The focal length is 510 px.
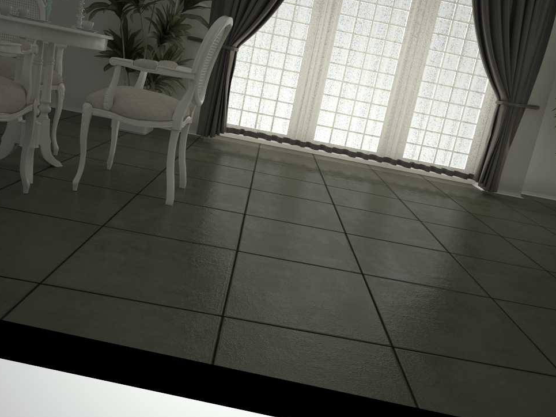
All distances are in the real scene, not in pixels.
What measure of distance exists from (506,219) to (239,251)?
2.76 metres

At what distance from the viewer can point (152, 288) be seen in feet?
6.04

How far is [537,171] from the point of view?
5647 millimetres

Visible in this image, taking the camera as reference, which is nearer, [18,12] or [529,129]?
[18,12]

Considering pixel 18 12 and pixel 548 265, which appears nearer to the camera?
pixel 18 12

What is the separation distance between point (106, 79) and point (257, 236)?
3306mm

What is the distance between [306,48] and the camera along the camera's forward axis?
4971mm

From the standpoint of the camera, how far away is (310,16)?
4883 mm

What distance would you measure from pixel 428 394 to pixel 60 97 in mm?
2765

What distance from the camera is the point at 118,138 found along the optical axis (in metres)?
4.26

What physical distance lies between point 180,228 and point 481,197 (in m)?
3.51

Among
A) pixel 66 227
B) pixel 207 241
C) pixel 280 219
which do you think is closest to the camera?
pixel 66 227

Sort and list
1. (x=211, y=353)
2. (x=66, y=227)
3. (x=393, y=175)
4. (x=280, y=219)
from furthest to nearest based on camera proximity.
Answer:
(x=393, y=175) → (x=280, y=219) → (x=66, y=227) → (x=211, y=353)

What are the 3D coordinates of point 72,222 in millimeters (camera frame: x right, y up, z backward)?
(-914, -59, -2284)

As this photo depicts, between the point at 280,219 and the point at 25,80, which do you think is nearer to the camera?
the point at 25,80

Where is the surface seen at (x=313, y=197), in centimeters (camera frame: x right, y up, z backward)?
(25, 8, -362)

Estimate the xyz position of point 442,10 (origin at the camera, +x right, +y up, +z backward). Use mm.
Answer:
(1614, 1937, -4818)

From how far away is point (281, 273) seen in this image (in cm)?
219

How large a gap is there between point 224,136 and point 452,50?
2501 millimetres

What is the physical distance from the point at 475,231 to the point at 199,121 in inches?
110

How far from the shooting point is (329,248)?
2.63m

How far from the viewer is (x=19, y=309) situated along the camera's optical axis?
155 cm

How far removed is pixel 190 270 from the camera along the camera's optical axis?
2.05 m
